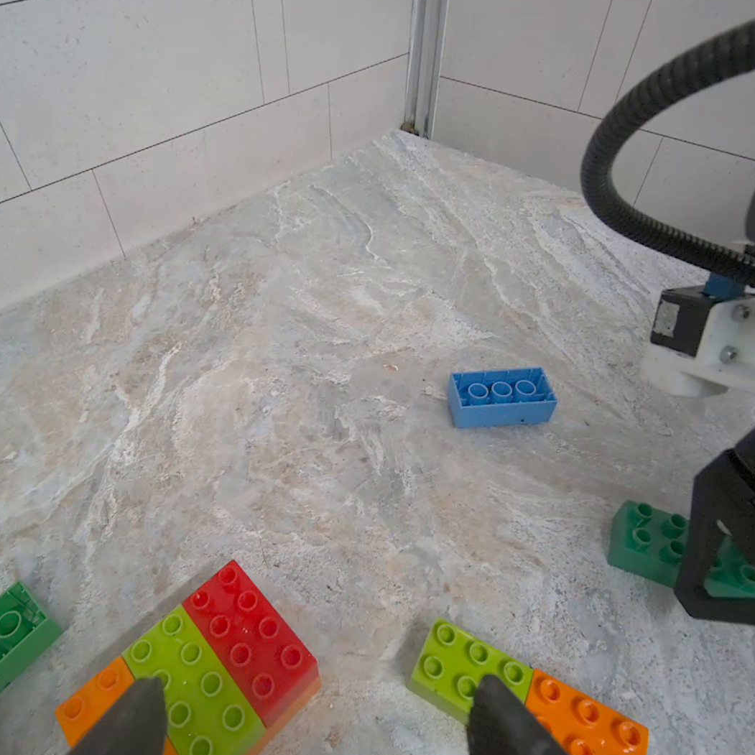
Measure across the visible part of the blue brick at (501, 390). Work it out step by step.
True span ≈ 3.9 cm
Endpoints: (500, 369), (504, 426)
Span in pixels = √((504 − 500)² + (426 − 369)²) = 57 px
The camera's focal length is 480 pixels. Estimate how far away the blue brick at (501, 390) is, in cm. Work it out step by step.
Distance from the camera = focal length × true span / span in pixels = 480 × 3.9 / 57 = 32.8 cm
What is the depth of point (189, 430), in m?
0.345
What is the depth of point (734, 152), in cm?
47.2
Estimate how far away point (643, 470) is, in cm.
30.0
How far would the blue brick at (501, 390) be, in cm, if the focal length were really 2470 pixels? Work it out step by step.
Distance from the camera = focal length × true span / span in pixels = 2470 × 3.9 / 57 = 169.0 cm
